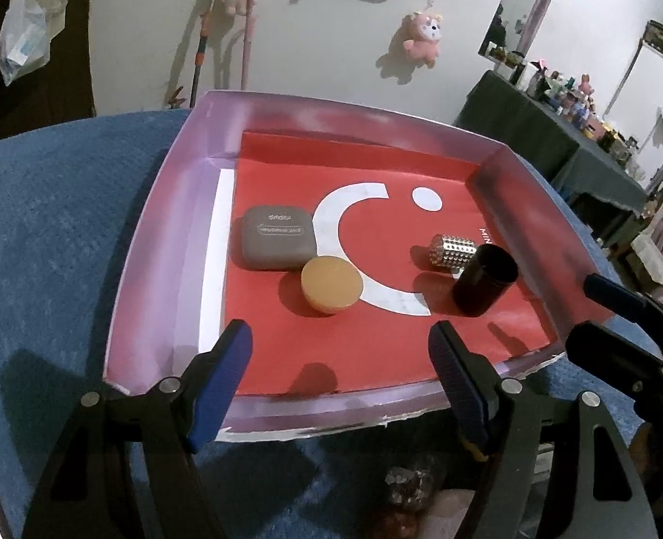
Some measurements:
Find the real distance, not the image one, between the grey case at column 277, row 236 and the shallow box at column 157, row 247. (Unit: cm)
Approximately 7.9 cm.

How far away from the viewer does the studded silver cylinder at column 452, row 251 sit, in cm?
Approximately 21.6 cm.

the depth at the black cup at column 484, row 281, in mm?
Approximately 183 mm.

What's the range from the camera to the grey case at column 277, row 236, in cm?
Approximately 19.1 cm.

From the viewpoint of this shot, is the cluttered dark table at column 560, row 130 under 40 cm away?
No.

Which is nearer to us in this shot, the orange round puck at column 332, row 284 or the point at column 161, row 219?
The point at column 161, row 219.

